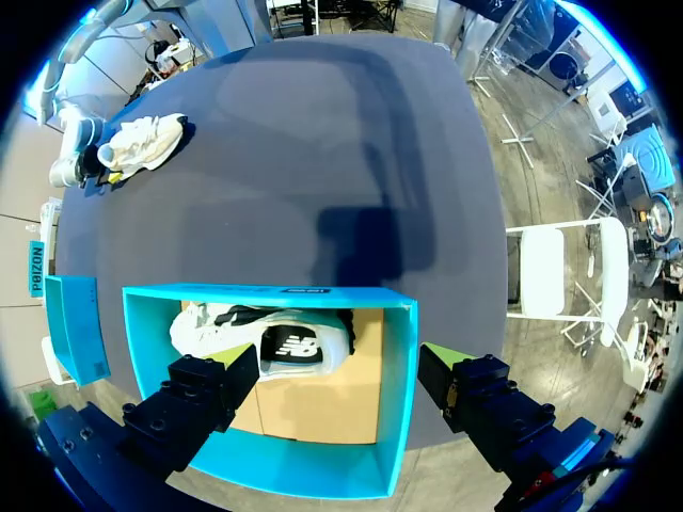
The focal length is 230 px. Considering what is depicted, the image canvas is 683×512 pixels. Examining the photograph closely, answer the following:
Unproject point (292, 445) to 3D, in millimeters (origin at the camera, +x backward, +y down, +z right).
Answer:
(-301, 333, -85)

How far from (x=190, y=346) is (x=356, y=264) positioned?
280 mm

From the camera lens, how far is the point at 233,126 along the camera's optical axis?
0.357 meters

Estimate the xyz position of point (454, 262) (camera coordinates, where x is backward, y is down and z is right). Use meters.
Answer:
(-0.332, 0.002, 0.185)

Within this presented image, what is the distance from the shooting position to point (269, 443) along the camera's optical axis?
0.297m

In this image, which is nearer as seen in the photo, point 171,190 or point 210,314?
point 210,314

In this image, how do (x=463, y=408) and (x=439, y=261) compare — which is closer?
(x=463, y=408)

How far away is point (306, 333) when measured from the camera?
0.288 meters

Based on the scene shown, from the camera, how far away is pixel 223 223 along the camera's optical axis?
0.346 metres

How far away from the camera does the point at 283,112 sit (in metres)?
0.355

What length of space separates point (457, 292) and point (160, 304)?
489 mm

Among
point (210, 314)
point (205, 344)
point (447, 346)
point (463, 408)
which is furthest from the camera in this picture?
point (447, 346)

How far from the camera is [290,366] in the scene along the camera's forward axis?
251 mm

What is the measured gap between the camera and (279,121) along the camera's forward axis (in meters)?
0.354

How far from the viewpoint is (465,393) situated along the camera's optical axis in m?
0.062

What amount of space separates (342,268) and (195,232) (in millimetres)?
271

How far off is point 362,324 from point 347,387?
0.361 feet
